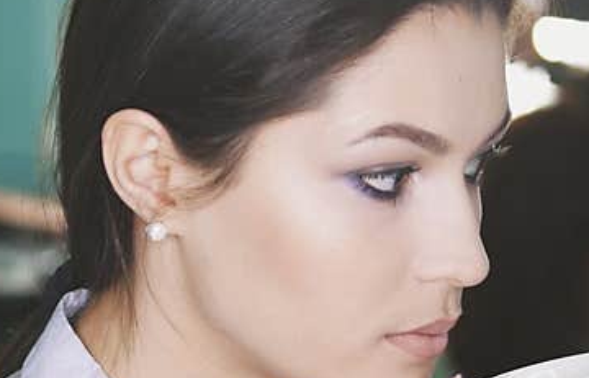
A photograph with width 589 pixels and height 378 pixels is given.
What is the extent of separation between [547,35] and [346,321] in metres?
0.91

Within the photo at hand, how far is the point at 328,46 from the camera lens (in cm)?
85

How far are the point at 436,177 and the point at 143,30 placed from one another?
0.19 metres

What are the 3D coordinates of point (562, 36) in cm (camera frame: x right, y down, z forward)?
(29, -17, 173)

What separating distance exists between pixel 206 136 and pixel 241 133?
0.07 feet

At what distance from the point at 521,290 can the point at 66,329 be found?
2.65 ft

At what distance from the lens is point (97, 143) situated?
0.96 meters

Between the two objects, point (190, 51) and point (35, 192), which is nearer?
point (190, 51)

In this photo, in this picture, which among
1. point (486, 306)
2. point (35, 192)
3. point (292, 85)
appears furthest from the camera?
point (35, 192)

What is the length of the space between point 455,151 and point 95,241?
264 millimetres

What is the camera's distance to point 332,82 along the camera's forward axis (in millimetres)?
849

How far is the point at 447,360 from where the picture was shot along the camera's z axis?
1990 mm

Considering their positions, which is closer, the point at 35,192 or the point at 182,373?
the point at 182,373

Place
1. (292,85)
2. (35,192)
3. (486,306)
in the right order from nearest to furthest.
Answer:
(292,85), (486,306), (35,192)

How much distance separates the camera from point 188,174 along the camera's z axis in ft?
2.94

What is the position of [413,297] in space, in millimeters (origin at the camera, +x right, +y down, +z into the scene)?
(67, 61, 881)

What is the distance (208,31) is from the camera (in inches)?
34.2

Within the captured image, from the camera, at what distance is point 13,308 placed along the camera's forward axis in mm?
2222

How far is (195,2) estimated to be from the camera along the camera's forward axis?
870 millimetres

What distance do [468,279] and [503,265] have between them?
0.80 m

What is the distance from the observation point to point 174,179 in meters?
0.91

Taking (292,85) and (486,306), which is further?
(486,306)

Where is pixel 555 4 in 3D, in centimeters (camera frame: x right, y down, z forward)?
(25, -18, 152)
